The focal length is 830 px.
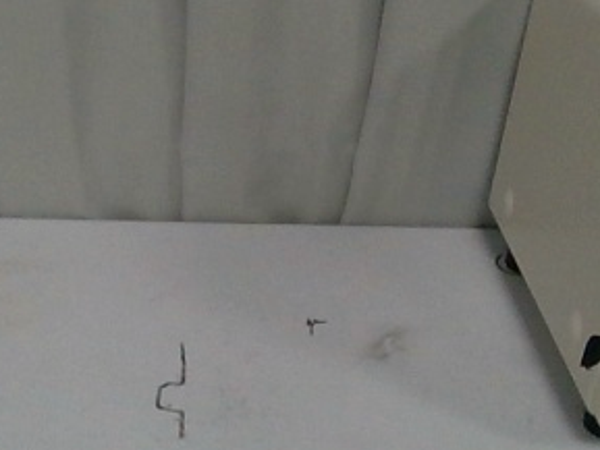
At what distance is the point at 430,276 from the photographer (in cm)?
56.5

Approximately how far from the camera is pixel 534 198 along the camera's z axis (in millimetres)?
500

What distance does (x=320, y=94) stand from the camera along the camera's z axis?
526 millimetres

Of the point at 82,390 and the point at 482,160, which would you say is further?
the point at 482,160

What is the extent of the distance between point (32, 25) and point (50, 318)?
0.178m

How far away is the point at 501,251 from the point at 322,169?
5.48 inches

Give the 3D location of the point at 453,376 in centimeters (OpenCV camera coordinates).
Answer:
(8.6, 8.6, 48.7)

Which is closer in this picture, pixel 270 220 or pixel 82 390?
pixel 82 390

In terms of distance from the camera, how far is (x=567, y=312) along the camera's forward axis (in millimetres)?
453

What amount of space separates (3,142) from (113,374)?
0.179m

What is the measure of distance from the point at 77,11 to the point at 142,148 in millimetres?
104

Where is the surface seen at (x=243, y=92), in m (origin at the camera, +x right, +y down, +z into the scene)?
(-0.036, -0.084, 0.521)

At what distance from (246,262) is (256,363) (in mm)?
97

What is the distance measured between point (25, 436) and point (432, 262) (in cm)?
29.2

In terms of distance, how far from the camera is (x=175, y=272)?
0.546 m

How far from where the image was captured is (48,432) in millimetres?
425

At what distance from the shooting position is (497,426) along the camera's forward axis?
457 millimetres

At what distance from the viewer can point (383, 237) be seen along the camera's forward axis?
0.600 metres

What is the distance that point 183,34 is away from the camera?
49.7 cm

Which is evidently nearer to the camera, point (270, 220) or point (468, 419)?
point (468, 419)

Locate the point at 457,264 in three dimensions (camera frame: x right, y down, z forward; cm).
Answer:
(10.6, 2.6, 57.8)
